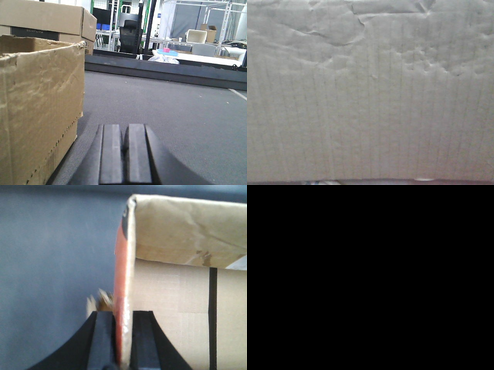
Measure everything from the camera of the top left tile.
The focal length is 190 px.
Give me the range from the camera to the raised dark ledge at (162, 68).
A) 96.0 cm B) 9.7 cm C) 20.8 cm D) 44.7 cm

A

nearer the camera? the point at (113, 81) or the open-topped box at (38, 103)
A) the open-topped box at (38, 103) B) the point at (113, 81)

A

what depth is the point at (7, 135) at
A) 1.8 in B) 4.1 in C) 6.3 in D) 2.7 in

C

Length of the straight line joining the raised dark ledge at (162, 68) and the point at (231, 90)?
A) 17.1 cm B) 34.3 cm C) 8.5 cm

B

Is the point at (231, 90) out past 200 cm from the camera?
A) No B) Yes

A

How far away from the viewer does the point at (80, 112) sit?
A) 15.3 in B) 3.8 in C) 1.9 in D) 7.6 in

A

